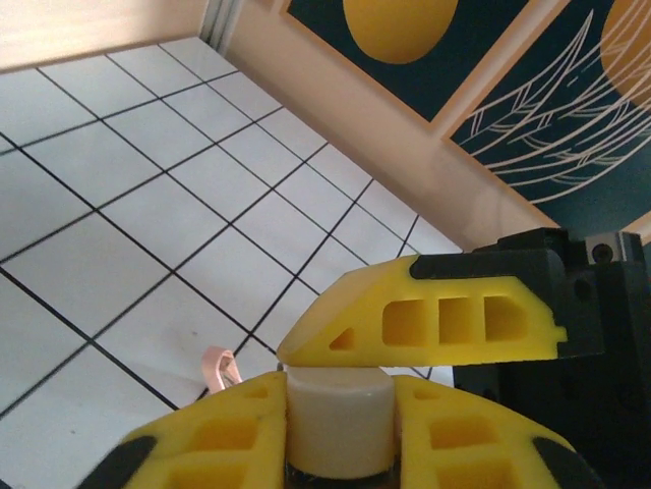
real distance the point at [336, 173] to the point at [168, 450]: 61.1 centimetres
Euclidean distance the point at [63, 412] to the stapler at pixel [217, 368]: 11.6 centimetres
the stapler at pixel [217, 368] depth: 30.1 centimetres
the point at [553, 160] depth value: 63.5 centimetres
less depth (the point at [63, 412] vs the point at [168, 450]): The point at [168, 450]
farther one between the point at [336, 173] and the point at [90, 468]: The point at [336, 173]
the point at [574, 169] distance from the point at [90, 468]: 71.6 centimetres
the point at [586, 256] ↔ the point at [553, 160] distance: 60.9 centimetres
